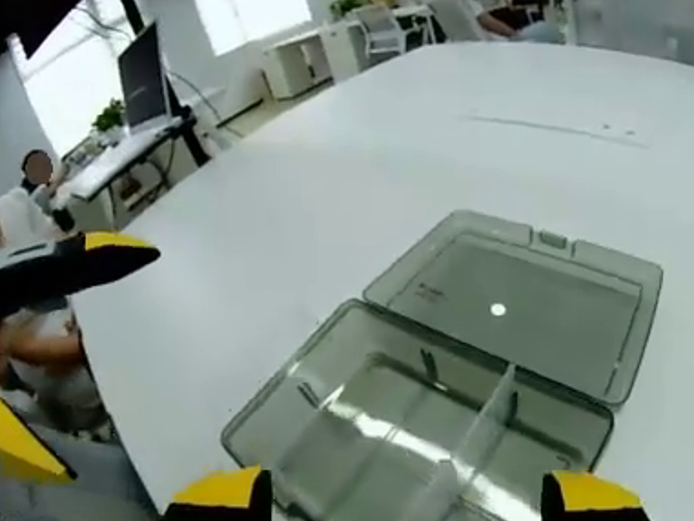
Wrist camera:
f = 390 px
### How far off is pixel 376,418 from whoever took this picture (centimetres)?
About 21.3 centimetres from the camera.

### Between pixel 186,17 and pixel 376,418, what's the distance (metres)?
Looks like 5.187 metres.

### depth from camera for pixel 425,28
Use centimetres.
It's 305.9 centimetres away.

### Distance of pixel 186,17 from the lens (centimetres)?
That's 378.7 centimetres.

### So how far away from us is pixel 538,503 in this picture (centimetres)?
About 14.2 centimetres from the camera.

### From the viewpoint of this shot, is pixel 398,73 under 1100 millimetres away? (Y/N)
Y.

